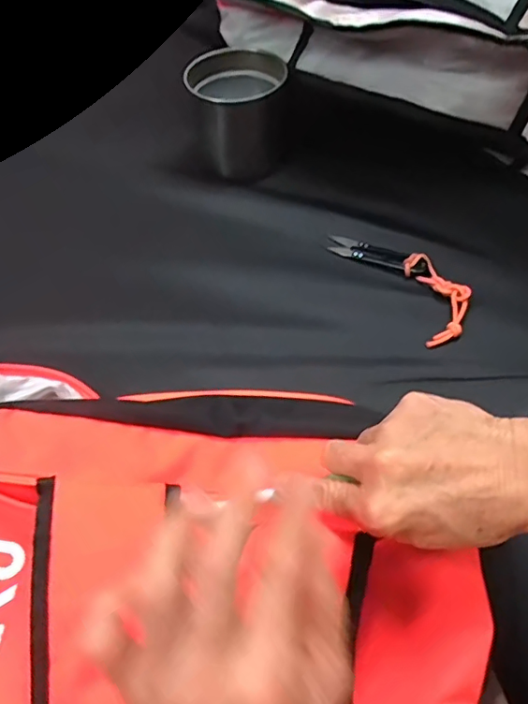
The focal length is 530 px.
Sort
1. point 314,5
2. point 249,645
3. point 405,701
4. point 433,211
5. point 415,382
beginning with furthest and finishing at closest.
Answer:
point 433,211 > point 314,5 > point 415,382 > point 405,701 > point 249,645

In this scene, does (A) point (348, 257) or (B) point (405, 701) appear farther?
(A) point (348, 257)

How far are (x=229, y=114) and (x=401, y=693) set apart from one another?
1.680 feet

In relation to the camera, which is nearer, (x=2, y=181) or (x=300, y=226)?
(x=300, y=226)

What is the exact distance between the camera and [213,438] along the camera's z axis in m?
0.365

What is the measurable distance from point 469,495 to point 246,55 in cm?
48.9

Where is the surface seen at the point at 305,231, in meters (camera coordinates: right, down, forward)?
(0.041, -0.119, 0.522)

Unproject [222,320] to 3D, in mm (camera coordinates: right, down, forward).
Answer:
(-38, -28, 476)

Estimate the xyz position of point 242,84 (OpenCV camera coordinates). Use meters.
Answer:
(-0.022, -0.282, 0.558)

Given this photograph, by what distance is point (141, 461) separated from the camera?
1.148 feet

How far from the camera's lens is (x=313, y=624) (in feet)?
0.739

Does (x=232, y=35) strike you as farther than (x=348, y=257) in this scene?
Yes

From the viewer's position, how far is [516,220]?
0.516 m

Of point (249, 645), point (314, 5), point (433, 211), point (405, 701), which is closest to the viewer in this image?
point (249, 645)

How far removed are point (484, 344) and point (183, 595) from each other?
342 millimetres

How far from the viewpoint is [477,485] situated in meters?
0.260

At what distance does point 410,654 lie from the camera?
304 millimetres

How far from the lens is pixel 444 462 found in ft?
0.870

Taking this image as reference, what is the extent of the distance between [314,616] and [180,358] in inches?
10.55

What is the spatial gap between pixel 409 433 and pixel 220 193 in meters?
0.360

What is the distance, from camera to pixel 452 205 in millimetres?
526

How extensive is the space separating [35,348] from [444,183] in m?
0.420

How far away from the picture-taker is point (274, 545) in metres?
0.211
